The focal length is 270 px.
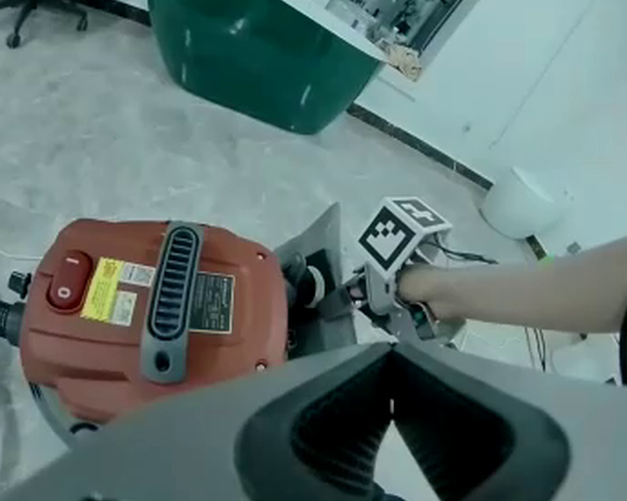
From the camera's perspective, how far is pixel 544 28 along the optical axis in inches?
42.24

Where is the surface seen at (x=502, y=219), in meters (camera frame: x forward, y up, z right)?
(1.700, 0.203, 1.368)

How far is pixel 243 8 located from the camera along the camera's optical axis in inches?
31.18

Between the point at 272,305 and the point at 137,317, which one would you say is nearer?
the point at 137,317

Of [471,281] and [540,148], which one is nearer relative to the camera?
[471,281]

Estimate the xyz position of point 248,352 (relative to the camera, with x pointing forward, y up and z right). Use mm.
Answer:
(253, -92, -60)

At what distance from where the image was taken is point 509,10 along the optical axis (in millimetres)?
1059

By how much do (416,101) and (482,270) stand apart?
1.87 meters

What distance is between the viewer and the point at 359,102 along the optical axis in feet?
5.68

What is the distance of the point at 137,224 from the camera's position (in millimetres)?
284

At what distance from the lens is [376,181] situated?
1.40 metres

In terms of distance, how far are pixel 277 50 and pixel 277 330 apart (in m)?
1.08

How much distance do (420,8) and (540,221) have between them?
181.2cm

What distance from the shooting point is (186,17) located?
82.8 centimetres

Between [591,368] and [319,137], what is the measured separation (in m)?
1.93

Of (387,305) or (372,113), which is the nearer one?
(387,305)

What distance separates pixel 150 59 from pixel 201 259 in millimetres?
1466

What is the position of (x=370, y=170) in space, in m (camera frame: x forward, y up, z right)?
(1.437, 0.438, 0.303)

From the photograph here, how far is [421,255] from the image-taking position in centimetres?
27.9

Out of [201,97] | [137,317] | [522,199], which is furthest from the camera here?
[522,199]

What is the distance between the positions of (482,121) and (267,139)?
167.6 cm

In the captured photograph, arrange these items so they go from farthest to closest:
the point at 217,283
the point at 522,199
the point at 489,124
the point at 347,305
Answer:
1. the point at 489,124
2. the point at 522,199
3. the point at 347,305
4. the point at 217,283

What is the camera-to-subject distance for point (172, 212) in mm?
799
